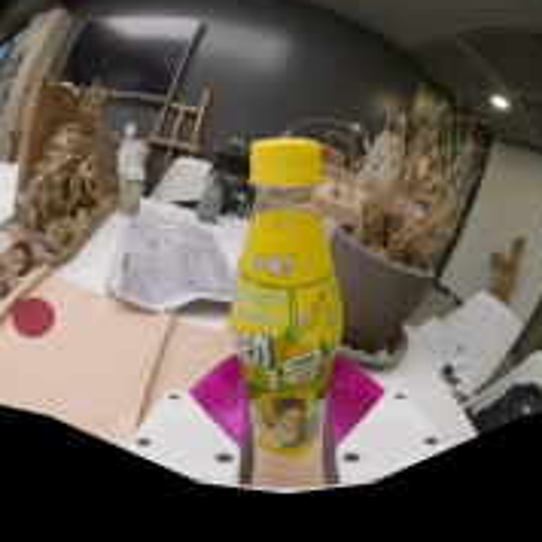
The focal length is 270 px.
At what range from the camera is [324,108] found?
2.113 m

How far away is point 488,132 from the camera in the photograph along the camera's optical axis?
8.172ft

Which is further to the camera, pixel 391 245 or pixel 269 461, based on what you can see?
pixel 391 245

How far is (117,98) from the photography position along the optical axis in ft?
5.800

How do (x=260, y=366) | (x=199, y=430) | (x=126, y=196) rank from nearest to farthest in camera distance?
(x=199, y=430) → (x=260, y=366) → (x=126, y=196)

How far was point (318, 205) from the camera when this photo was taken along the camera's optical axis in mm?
729

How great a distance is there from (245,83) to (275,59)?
378mm

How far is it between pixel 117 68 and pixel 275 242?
8.906 ft

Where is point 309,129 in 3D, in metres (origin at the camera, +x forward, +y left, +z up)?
(2.195, -0.340, 1.302)

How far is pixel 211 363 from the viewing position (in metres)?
0.373

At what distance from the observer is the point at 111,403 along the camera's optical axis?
0.247 m

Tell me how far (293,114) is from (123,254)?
2.172m

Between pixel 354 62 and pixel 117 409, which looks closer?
pixel 117 409

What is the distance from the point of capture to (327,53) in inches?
72.76

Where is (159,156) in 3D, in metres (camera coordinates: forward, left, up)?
(2.132, 1.038, 1.024)

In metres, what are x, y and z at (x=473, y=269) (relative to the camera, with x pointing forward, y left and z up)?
(2.981, -2.864, -0.035)

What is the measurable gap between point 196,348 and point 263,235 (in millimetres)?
338

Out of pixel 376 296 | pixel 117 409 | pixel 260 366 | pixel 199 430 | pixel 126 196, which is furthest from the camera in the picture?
pixel 126 196

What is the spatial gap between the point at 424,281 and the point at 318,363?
0.389 meters

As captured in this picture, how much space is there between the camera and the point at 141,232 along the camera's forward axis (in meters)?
0.632

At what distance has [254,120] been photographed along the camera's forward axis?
6.872ft

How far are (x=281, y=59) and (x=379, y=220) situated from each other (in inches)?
90.15
